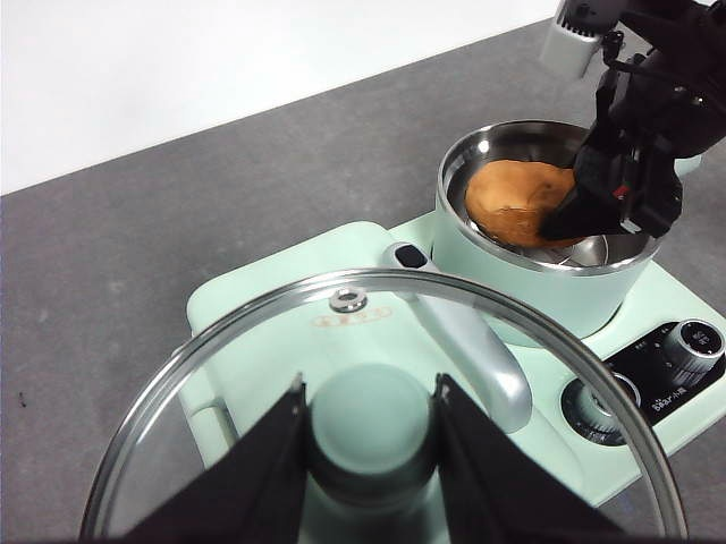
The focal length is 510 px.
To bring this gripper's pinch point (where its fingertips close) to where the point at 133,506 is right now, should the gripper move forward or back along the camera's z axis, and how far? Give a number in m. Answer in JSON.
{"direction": "forward", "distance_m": 0.023}

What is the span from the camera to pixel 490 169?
383 mm

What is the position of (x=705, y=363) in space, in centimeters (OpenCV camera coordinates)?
(22.7, 6.2, 35.3)

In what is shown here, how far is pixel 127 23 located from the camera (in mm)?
526

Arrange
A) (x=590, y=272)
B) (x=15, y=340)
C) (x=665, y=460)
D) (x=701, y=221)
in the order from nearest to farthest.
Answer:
(x=665, y=460)
(x=590, y=272)
(x=15, y=340)
(x=701, y=221)

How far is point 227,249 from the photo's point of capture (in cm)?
51.4

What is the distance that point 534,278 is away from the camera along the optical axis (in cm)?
32.3

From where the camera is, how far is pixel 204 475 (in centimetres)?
8.1

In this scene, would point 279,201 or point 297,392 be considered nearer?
point 297,392

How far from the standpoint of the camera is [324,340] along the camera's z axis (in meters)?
0.320

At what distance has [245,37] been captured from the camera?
0.600 meters

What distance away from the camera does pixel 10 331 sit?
453mm

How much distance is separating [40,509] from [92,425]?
0.064 meters

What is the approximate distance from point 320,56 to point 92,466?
530mm

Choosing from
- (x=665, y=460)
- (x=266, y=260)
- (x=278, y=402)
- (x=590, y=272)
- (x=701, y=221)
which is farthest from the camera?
(x=701, y=221)

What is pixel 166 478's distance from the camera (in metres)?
0.362

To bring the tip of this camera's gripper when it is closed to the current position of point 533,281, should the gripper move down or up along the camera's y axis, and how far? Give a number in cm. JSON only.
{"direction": "up", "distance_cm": 2.4}

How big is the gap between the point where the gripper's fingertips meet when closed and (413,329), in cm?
22.4

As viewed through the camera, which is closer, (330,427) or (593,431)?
(330,427)

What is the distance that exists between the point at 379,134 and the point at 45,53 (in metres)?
0.357

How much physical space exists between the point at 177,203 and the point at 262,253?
0.126 metres

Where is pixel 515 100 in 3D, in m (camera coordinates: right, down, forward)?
(0.190, -0.228, 0.684)

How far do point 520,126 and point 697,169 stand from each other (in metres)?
0.318

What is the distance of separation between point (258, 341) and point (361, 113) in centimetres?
42.9

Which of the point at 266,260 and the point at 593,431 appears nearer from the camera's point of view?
the point at 593,431

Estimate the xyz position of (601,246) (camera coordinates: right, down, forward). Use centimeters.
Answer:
(18.1, -2.1, 40.6)

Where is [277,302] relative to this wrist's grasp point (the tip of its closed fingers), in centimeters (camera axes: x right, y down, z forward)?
(-3.5, -1.9, 6.0)
